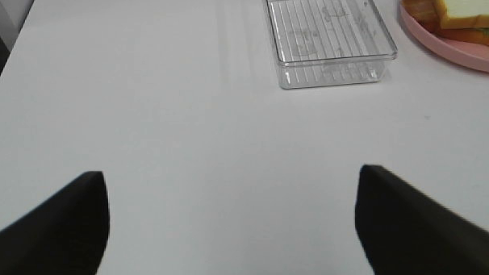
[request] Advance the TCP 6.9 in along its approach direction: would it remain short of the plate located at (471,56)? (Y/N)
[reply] Y.
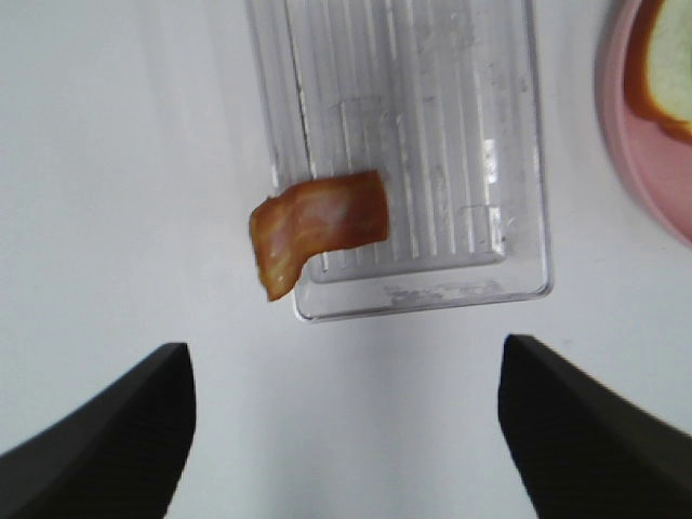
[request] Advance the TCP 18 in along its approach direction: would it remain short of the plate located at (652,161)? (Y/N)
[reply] N.
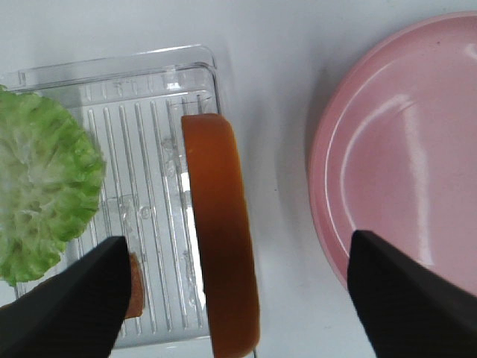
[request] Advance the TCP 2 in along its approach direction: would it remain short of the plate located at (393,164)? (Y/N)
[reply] Y.
